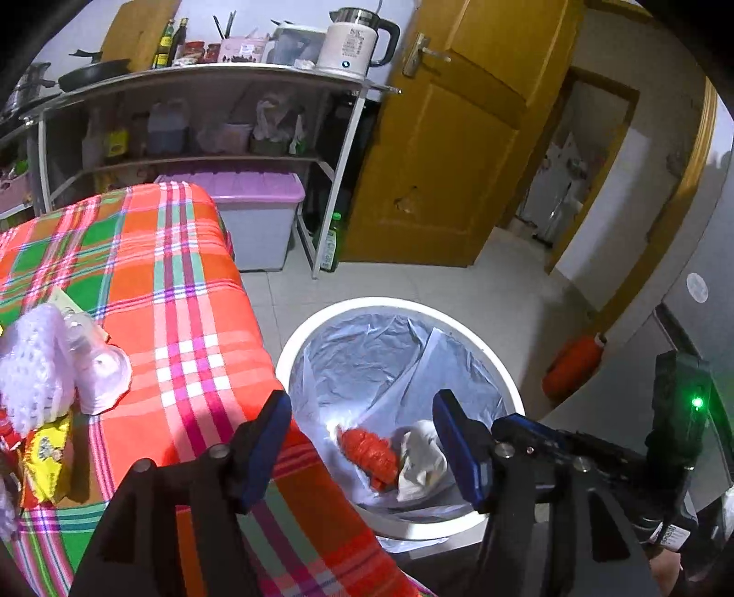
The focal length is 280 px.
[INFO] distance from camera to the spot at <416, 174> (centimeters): 98.0
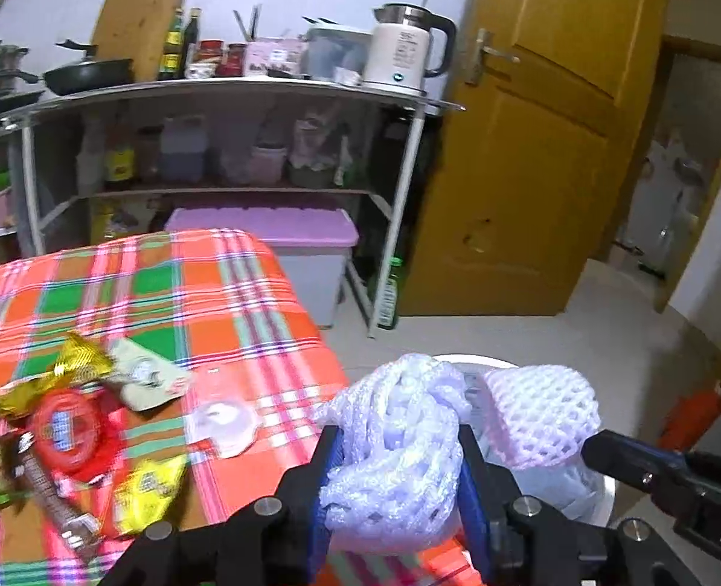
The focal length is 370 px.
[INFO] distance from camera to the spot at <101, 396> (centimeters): 21.2
